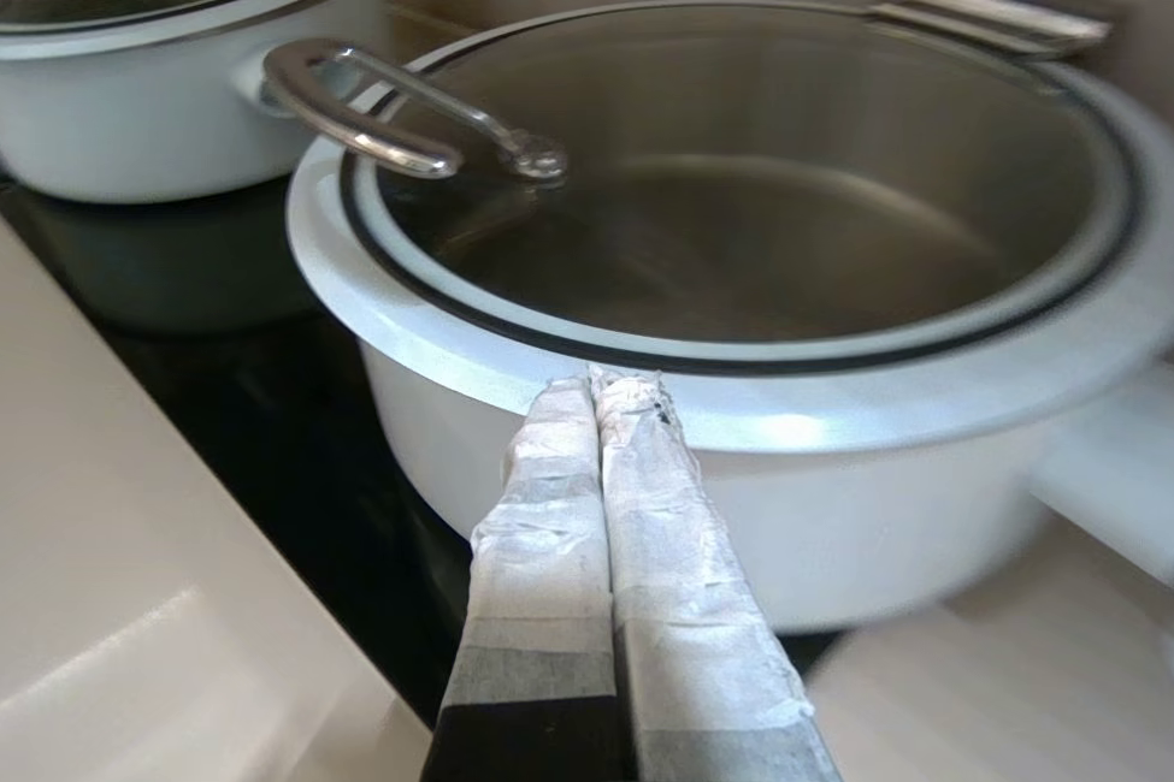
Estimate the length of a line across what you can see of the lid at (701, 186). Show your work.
Actual size ≈ 28.3 cm
Opposite edges: (347, 177), (1131, 197)
Size in the image = sqrt((1131 - 347)^2 + (197 - 177)^2) = 784 px
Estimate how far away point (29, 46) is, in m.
0.466
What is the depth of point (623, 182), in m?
0.460
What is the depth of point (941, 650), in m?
0.265
